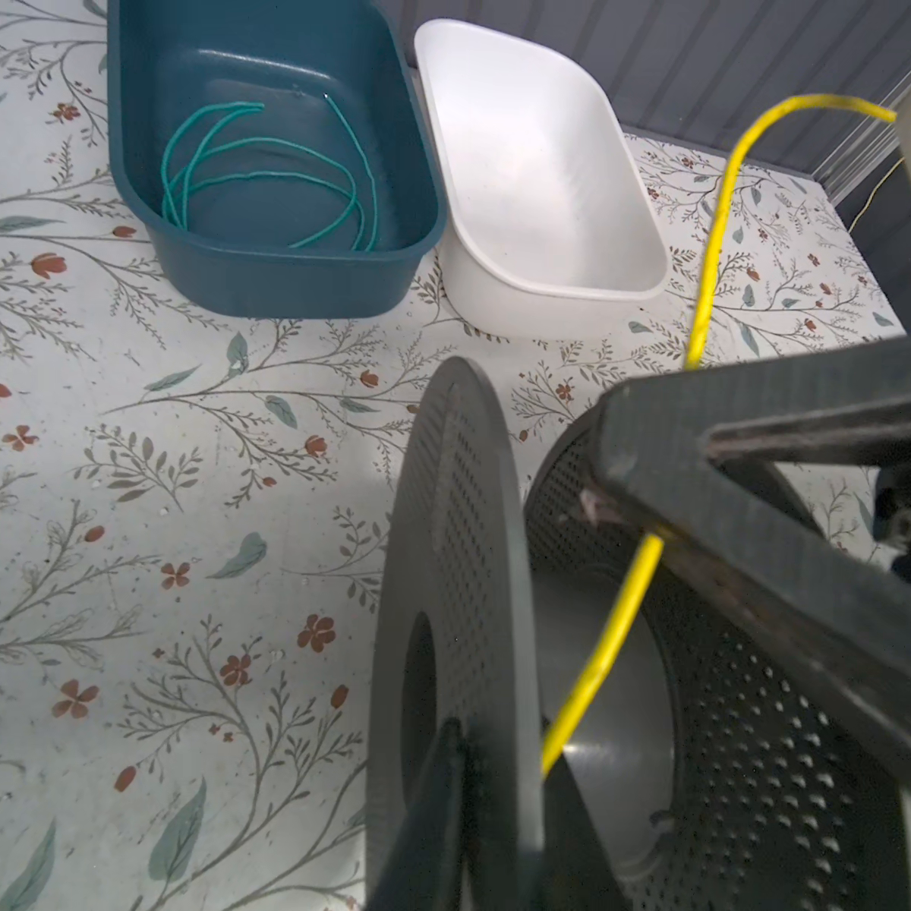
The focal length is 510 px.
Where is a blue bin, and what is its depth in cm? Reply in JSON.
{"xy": [191, 52], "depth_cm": 35.5}
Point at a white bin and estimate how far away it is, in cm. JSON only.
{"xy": [556, 254], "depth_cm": 41.8}
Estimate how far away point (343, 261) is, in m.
0.262
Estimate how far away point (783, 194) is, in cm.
61.3
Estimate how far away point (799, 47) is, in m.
0.551
